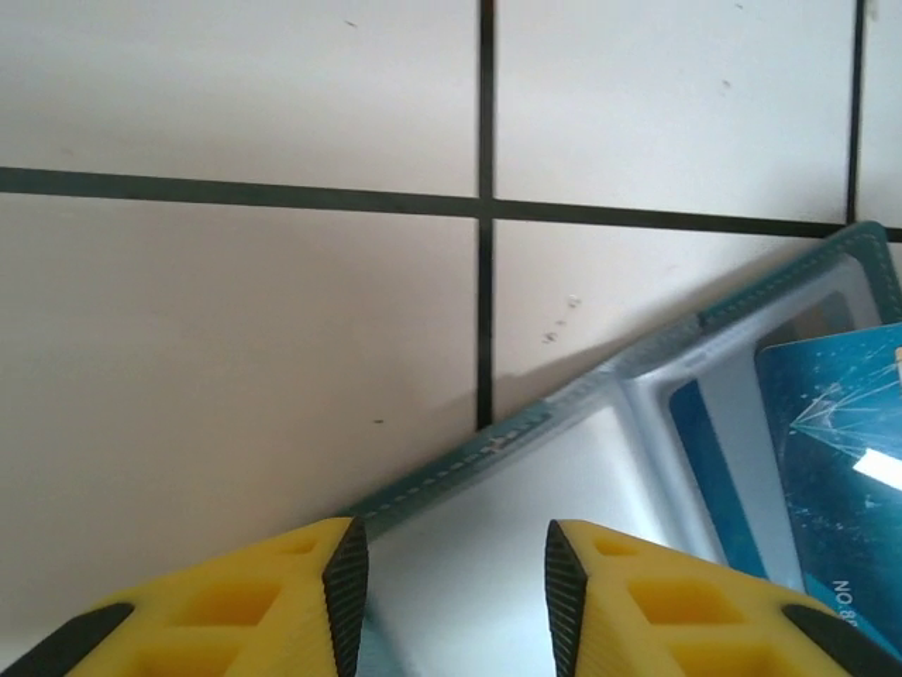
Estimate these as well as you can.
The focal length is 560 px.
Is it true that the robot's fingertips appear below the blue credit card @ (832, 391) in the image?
yes

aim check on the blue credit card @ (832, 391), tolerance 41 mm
no

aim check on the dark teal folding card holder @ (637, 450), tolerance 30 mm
no

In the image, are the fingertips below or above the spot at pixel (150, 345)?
below

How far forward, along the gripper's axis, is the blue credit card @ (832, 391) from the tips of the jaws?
30 mm

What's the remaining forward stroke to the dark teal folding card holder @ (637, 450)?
32 mm

